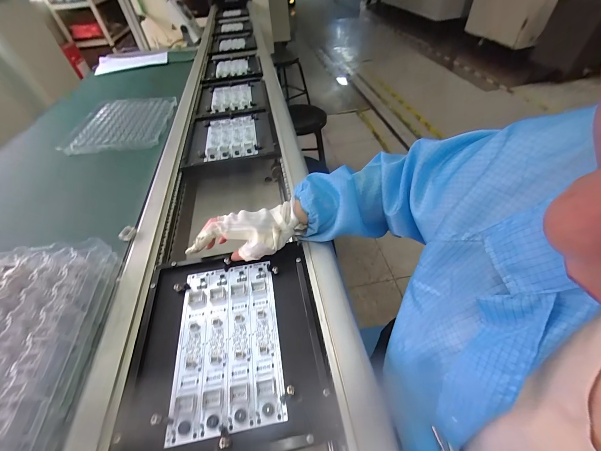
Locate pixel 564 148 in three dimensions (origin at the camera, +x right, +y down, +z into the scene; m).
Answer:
(0.195, -0.057, 0.194)

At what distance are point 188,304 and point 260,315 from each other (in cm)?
10.5

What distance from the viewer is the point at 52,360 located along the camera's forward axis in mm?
296

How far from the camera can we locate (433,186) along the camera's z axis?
339 millimetres

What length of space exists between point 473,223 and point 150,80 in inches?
61.29

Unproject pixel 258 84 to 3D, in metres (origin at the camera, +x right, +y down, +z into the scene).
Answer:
(-0.149, -0.503, 0.937)

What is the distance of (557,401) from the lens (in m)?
0.176

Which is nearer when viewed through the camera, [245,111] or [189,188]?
[189,188]

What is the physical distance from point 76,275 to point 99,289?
0.033 meters

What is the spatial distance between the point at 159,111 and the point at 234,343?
2.419 ft

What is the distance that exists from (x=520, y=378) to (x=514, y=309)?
46mm

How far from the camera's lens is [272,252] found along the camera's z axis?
1.318ft

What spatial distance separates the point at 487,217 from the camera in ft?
0.766

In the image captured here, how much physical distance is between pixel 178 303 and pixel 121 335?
0.079 meters

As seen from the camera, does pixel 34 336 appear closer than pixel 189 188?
Yes

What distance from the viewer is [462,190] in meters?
0.287

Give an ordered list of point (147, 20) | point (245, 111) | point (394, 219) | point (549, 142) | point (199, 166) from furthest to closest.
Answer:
point (147, 20), point (245, 111), point (199, 166), point (394, 219), point (549, 142)

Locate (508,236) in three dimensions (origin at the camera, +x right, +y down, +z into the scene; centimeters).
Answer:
(16.2, 0.8, 20.5)

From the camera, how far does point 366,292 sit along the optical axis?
1.192 meters

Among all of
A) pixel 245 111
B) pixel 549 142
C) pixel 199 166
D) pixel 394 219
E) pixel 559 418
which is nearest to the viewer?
pixel 559 418

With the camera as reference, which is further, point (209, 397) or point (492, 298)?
point (209, 397)

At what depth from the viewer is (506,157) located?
22.4cm

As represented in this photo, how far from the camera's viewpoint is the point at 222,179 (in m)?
0.663
